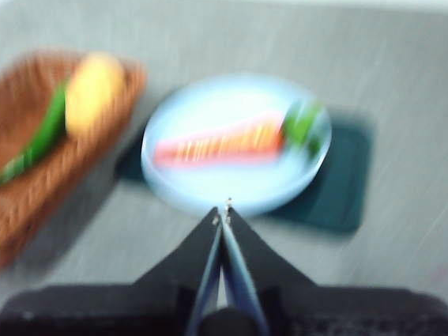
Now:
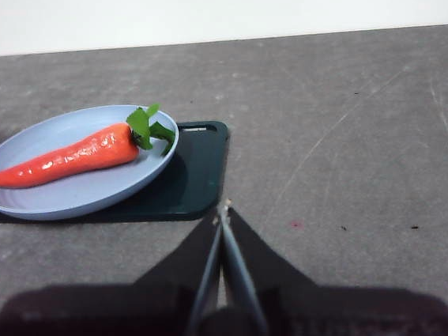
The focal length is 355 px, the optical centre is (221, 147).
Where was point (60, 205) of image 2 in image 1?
[214, 187]
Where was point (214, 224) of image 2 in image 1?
on the gripper
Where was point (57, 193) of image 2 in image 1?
[209, 172]
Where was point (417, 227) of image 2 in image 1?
out of view
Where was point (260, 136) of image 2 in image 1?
[410, 146]
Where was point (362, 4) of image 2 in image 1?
out of view
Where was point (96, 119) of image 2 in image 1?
[240, 93]
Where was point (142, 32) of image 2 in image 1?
out of view
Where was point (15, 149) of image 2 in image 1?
[170, 116]
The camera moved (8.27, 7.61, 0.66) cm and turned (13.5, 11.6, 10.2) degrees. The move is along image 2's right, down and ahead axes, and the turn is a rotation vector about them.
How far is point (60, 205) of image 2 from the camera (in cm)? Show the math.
Same point in image 1: (214, 187)
Lens distortion: small
Without the rotation = (214, 187) rotated by (-13.5, -11.6, -10.2) degrees = (154, 285)
Parallax in x = 154 − 60 = 94 px
Pixels from centre = 154 − 221 = -67 px
Depth = (focal length × move right − pixels from centre × move ahead) / parallax = (355 × 8.27 − (-67) × 0.66) / 94 = (2935.85 − (-44.22)) / 94 = 2980.07 / 94 = 31.7 cm
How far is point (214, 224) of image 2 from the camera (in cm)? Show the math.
Same point in image 1: it moves with the camera, so can't triangulate
Depth by eye ≈ 11.2 cm
